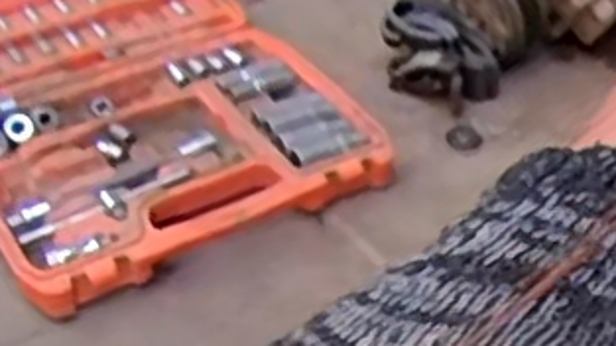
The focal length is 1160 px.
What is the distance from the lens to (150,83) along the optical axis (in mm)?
808

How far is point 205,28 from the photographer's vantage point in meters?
0.863

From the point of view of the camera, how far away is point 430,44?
0.796m

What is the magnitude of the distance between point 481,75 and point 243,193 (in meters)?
0.199

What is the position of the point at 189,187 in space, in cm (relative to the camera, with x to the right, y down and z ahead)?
(-7.3, 0.9, 71.7)

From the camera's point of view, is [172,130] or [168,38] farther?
[168,38]

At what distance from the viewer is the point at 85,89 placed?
0.801 metres

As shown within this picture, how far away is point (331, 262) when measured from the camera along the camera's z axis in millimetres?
682

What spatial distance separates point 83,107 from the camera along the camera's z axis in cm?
78.5

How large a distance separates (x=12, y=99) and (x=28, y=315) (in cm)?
18.1

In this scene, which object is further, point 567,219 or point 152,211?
point 152,211

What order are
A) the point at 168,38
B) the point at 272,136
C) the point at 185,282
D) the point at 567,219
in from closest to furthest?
the point at 567,219 < the point at 185,282 < the point at 272,136 < the point at 168,38

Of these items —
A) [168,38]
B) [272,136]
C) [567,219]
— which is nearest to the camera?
[567,219]

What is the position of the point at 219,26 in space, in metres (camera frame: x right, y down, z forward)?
(-0.066, -0.109, 0.863)

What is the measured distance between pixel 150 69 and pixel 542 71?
281 millimetres

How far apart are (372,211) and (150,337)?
155 mm

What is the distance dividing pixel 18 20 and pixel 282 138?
26.9cm

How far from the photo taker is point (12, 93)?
79.6cm

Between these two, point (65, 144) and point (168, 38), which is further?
point (168, 38)

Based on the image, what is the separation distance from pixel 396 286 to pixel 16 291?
0.529m

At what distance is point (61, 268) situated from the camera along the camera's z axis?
65.8 cm

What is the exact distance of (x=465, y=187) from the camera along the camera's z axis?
731 millimetres

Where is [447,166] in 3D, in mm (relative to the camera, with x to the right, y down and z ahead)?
(90, -4, 747)
